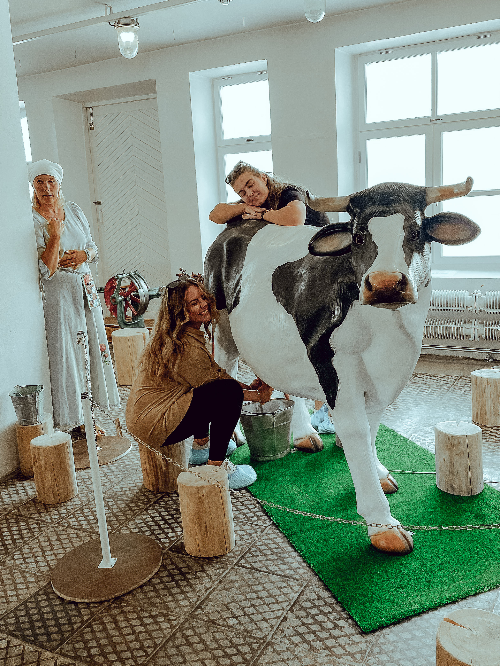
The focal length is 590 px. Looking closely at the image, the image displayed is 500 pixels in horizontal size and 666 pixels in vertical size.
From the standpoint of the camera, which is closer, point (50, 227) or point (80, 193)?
point (50, 227)

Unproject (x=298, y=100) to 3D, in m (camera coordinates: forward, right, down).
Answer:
(5.61, 0.47, -2.24)

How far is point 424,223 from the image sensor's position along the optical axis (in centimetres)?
208

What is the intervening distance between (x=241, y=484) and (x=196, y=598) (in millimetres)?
890

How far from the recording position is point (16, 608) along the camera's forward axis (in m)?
2.32

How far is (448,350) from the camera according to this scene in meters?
5.48

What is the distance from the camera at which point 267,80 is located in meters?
6.08

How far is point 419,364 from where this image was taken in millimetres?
5341

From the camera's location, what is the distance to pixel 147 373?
9.70 feet

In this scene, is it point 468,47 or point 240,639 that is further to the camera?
point 468,47

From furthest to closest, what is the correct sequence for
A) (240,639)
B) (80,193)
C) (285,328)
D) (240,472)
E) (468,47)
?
(80,193), (468,47), (240,472), (285,328), (240,639)

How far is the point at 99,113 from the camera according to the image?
7.57 meters

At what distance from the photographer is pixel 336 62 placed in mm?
5406

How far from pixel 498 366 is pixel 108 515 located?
3449 millimetres

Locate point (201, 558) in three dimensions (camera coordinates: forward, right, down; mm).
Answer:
(2555, -204, 957)

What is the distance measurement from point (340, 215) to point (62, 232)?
2985mm

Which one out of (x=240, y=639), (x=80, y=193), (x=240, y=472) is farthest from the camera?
(x=80, y=193)

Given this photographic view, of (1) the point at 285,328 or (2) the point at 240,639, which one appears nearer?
(2) the point at 240,639

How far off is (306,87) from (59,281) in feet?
10.5

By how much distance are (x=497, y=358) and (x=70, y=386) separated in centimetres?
364

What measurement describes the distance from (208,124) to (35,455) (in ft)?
15.2

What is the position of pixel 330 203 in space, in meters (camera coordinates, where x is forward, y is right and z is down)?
(2.12, 0.29, -0.47)

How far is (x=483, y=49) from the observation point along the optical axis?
17.1 feet
